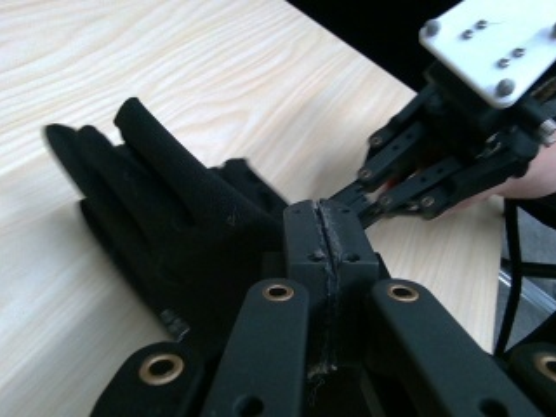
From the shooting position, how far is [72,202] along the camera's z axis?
19.7 cm

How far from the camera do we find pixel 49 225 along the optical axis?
185 millimetres

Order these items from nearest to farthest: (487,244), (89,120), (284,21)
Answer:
1. (89,120)
2. (487,244)
3. (284,21)

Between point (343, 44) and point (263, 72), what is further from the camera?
point (343, 44)

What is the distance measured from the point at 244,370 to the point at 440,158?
208 mm

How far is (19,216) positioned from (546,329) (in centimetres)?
53.2

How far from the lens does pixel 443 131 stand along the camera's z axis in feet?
0.72

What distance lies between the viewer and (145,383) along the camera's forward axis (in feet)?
0.17

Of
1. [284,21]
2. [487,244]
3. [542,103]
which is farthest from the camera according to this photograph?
[284,21]

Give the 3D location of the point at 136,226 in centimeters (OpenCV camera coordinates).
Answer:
(-6.7, 0.9, 17.9)

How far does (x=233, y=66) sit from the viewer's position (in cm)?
32.7

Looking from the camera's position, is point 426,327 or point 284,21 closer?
point 426,327

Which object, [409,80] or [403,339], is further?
[409,80]

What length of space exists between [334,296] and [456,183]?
151 mm

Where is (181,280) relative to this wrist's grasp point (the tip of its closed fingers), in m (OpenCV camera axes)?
(-0.054, 0.024, 0.053)

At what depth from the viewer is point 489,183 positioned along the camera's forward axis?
20.5cm

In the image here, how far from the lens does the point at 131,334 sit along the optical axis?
0.17 m

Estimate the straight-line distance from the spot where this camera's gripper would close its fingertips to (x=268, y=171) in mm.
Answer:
160

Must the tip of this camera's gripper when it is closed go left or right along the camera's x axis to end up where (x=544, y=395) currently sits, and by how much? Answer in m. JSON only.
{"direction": "right", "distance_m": 0.025}

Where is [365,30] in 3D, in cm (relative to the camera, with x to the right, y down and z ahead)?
(11.6, -23.5, 49.4)

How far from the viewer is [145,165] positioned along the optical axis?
0.18m

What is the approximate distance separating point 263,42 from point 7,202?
27.2 centimetres

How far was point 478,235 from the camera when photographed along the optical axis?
1.056ft

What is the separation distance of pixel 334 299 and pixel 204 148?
194 mm

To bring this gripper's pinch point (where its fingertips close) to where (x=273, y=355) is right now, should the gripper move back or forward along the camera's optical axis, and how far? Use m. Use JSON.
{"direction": "back", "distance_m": 0.056}

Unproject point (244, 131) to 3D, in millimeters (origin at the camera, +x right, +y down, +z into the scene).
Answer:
(-25, -58, 283)

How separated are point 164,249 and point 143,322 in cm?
3.9
